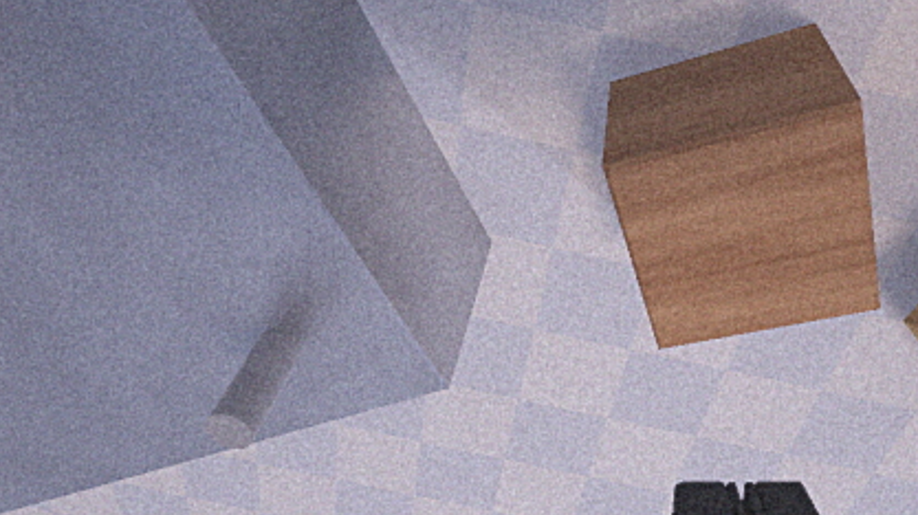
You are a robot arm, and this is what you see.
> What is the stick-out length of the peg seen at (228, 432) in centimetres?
2.6
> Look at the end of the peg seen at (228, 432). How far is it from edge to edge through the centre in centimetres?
0.9
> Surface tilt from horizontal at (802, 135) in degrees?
1
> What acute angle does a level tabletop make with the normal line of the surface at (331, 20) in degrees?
0
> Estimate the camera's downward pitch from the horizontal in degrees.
55
